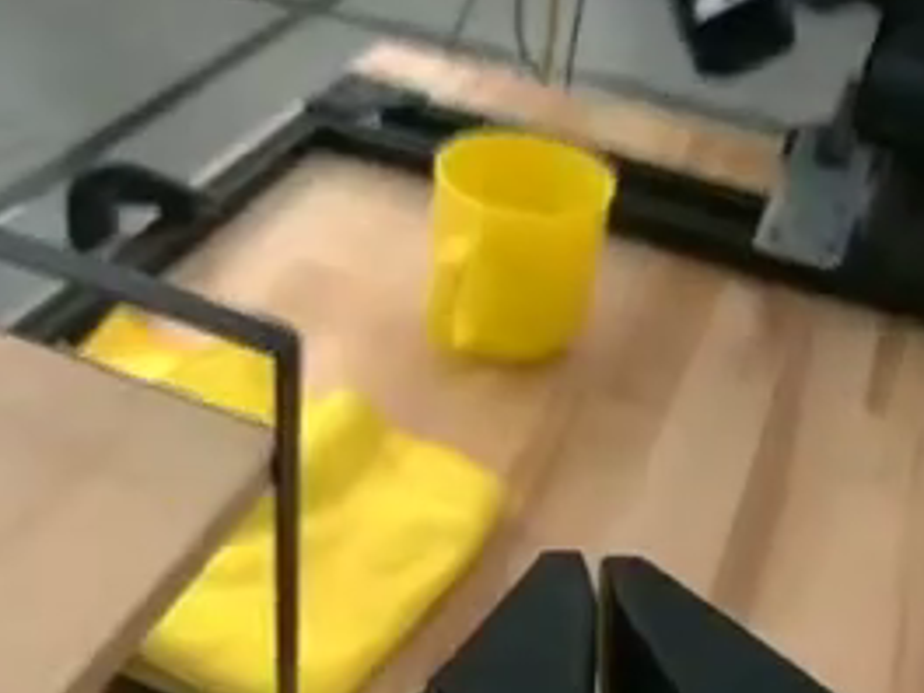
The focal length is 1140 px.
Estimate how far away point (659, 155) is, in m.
0.754
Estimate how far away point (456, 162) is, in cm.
55.0
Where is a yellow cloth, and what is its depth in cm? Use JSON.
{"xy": [400, 502], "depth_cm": 47.0}
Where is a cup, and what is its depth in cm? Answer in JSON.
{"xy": [519, 288], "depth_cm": 53.6}
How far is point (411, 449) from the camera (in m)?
0.493
